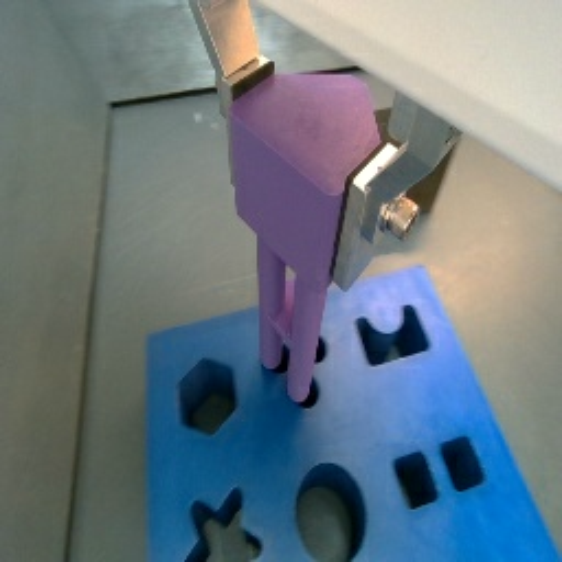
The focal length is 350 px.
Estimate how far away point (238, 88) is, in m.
0.14
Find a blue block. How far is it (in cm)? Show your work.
Position in the image: (413, 444)
Opposite edges: (148, 414), (490, 414)
Span in pixels = 490 - 148 = 342 px
Real span ≈ 23.2 cm
Depth = focal length * real span / span in pixels = 350 * 23.2 / 342 = 23.7 cm
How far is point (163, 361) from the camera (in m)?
0.25
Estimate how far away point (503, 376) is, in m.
0.30
